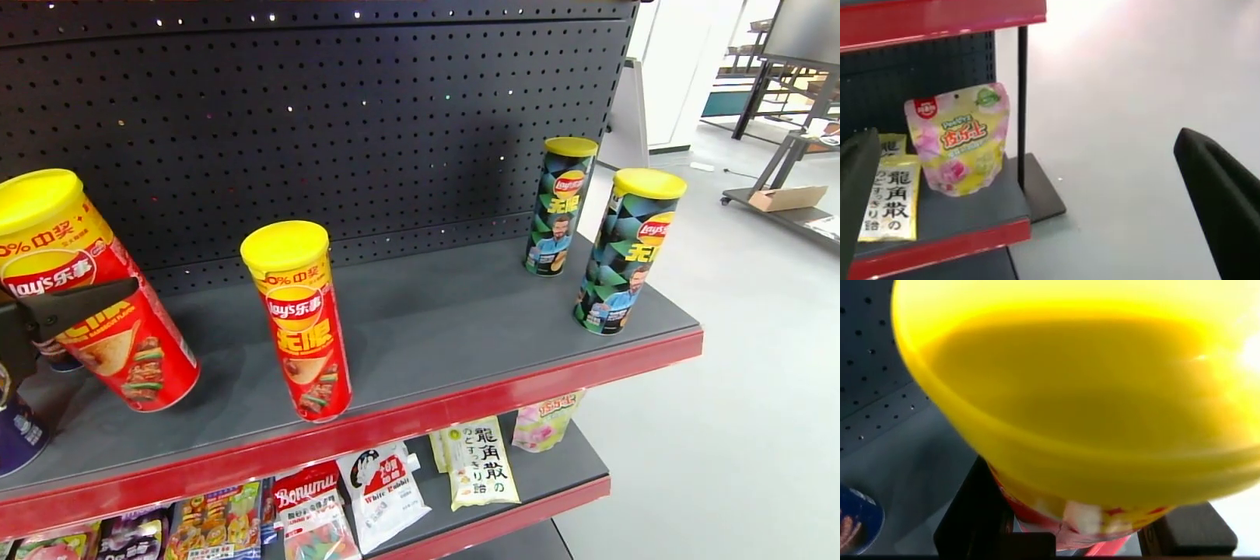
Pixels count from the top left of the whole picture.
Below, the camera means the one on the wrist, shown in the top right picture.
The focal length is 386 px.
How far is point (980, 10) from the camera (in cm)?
38.0
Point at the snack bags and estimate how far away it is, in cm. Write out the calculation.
Location: (959, 136)
Edges: (916, 152), (1006, 132)
Apparent size = √((1006 - 916)² + (152 - 132)²) = 92 px
Actual size ≈ 16.2 cm
Distance = focal length · actual size / apparent size = 386 · 16.2 / 92 = 68.0 cm
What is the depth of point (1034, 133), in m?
1.640
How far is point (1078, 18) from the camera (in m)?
2.281
